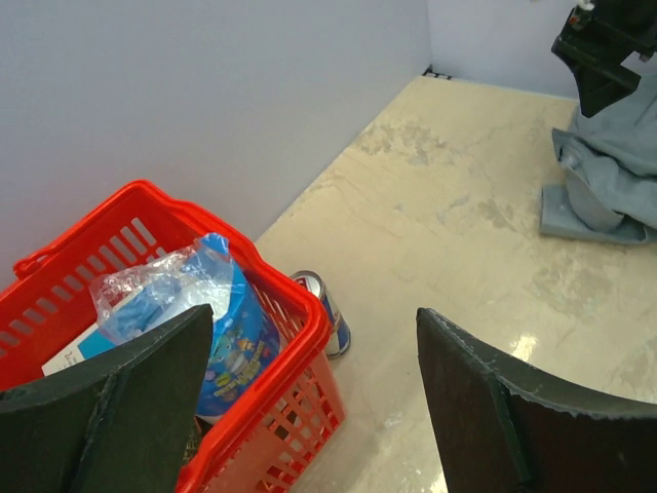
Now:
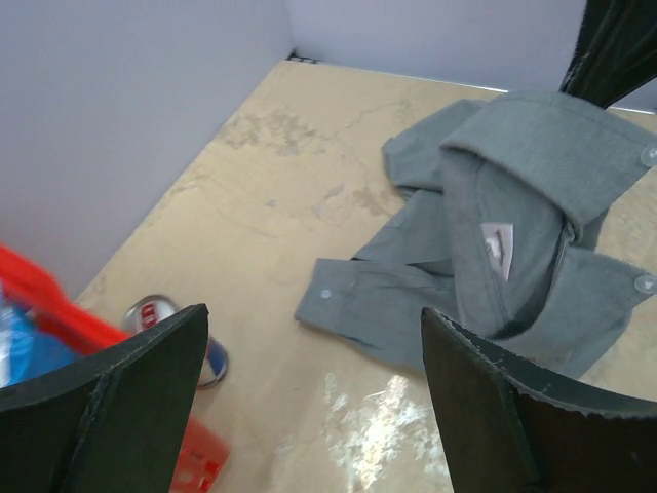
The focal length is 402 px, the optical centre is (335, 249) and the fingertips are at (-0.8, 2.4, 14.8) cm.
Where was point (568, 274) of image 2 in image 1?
out of view
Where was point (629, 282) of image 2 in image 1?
out of view
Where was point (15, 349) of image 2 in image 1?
[234, 289]
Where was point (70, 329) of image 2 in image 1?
[263, 282]
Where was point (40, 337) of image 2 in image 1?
[248, 284]
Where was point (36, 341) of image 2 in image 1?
[247, 286]
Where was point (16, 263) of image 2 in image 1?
[228, 229]
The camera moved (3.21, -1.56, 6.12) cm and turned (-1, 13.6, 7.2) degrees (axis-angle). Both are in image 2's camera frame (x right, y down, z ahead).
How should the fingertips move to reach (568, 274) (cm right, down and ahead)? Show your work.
Same point in image 1: out of view, so can't triangulate
Depth by eye ≈ 22.4 cm
Right of the camera ≈ 13.2 cm
Down from the camera ≈ 1.4 cm
From the fingertips = (right, down, depth) − fingertips = (13.2, 1.4, 22.4) − (-0.8, 2.4, 14.8) = (14.0, -1.0, 7.6) cm
Between the fingers? no
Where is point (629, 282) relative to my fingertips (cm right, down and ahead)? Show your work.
Same point in image 1: out of view, so can't triangulate
Depth by eye ≈ 22.0 cm
Right of the camera ≈ 16.4 cm
Down from the camera ≈ 1.8 cm
From the fingertips = (right, down, depth) − fingertips = (16.4, 1.8, 22.0) − (-0.8, 2.4, 14.8) = (17.2, -0.6, 7.2) cm
Between the fingers? no
